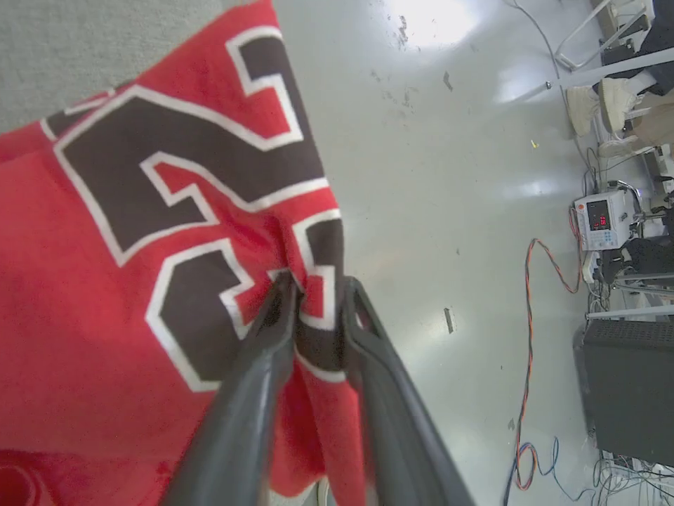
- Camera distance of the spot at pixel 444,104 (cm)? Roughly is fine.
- about 79cm
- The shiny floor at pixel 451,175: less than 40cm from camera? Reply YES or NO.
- NO
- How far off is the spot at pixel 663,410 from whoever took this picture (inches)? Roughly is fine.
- about 45in
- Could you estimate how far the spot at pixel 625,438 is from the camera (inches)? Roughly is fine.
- about 49in
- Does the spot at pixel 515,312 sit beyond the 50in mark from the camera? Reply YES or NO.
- NO
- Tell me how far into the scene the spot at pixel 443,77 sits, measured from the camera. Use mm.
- about 797mm
